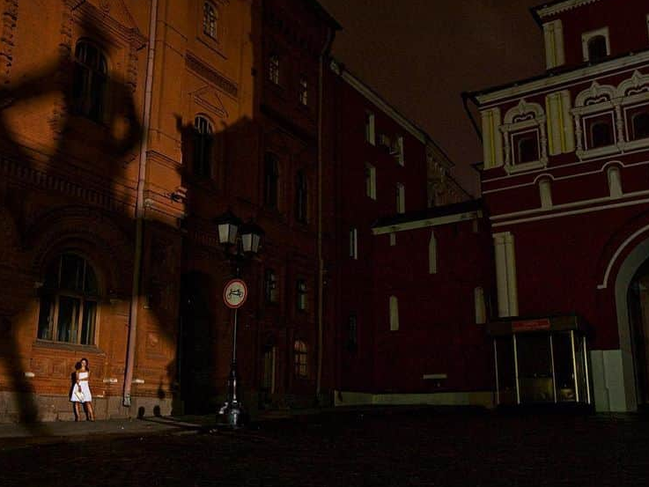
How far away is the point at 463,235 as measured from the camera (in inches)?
1115

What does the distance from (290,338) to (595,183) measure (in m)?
12.7

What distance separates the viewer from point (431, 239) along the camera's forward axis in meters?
29.1

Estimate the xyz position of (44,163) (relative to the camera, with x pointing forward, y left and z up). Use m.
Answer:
(14.45, 6.38, 1.82)

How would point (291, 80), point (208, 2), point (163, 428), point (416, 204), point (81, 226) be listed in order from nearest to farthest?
point (163, 428)
point (81, 226)
point (208, 2)
point (291, 80)
point (416, 204)

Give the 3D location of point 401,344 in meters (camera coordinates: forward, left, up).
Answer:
(28.63, -3.53, -4.66)

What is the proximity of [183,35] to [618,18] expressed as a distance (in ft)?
56.3

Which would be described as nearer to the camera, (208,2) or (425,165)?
(208,2)

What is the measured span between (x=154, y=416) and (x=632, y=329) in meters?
18.1

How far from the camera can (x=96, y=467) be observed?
6373mm

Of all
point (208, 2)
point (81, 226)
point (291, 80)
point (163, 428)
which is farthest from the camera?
point (291, 80)

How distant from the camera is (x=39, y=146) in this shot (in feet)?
47.5

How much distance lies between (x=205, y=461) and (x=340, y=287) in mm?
20083

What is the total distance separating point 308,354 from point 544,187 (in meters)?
11.2

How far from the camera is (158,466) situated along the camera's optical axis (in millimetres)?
6458

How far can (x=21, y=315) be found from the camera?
1344 centimetres

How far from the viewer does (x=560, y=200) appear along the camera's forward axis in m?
24.0

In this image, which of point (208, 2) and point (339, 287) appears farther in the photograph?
point (339, 287)

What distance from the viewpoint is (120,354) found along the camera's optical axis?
1553 centimetres

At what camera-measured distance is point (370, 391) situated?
28.0 m

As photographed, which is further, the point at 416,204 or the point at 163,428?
the point at 416,204

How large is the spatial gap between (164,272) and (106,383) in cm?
337

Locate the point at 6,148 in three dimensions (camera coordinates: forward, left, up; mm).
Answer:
(13655, 6831, 2036)
